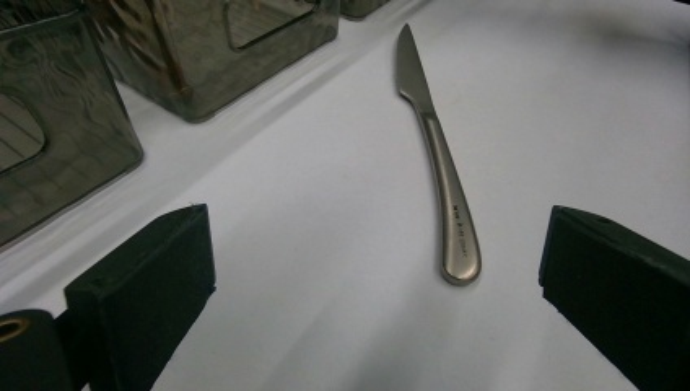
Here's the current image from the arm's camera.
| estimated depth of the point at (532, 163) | 21 cm |
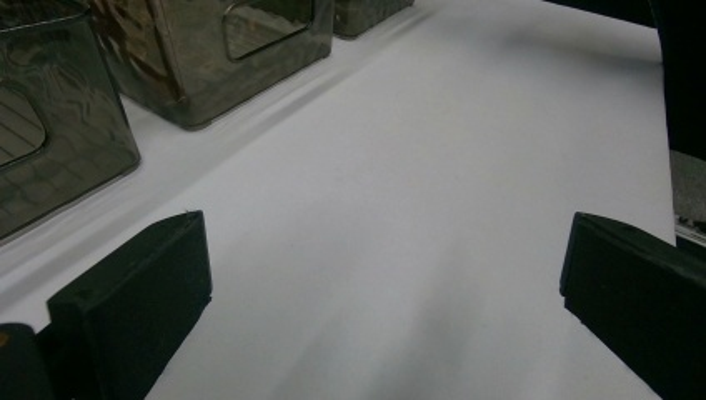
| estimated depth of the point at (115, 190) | 18 cm |
